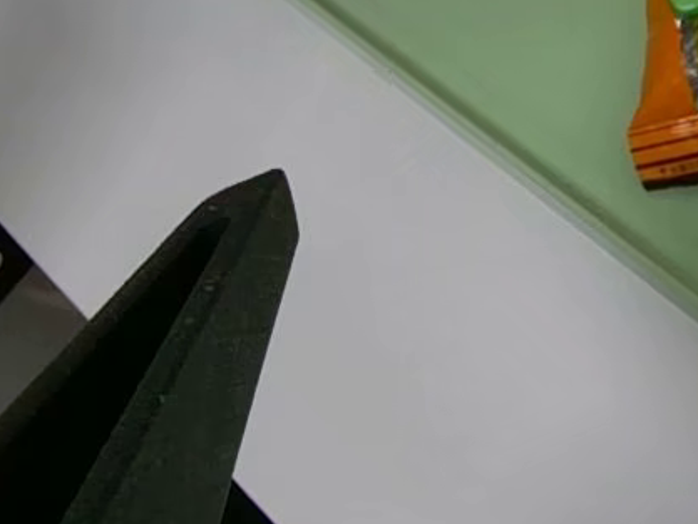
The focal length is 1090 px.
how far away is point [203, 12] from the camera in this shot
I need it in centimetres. 45.6 centimetres
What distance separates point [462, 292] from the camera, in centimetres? 36.6 centimetres
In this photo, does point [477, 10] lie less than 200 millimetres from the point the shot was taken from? No
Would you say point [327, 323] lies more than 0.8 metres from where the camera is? No
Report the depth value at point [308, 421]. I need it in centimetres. 38.3 centimetres
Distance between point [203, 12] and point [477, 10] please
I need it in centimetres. 12.1 centimetres
